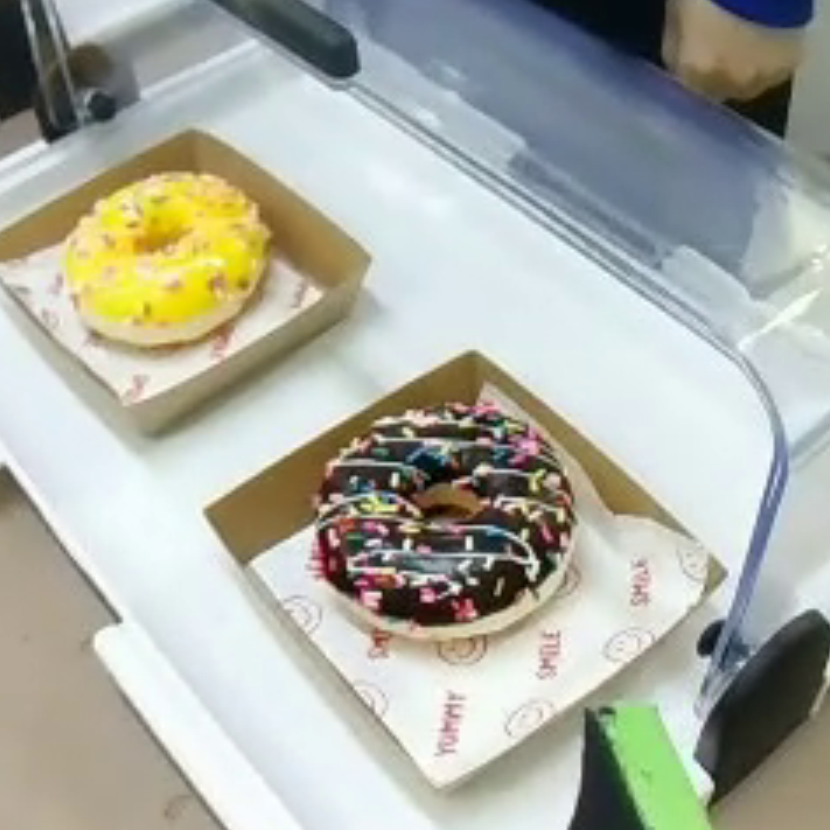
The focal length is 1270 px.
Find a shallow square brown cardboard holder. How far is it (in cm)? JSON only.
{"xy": [337, 264], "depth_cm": 55.1}
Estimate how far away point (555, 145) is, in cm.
34.9
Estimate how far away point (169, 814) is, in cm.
41.3
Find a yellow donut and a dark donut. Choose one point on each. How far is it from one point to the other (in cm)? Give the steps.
Yellow donut: at (166, 260), depth ≈ 55.2 cm
Dark donut: at (425, 562), depth ≈ 42.5 cm
Gap across the image ≈ 15.1 cm
Depth gap = 55.2 − 42.5 = 12.7 cm
Straight-line distance = √(gap across the image² + depth gap²) = √(15.1² + 12.7²) = 19.7 cm
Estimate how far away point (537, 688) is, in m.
0.42
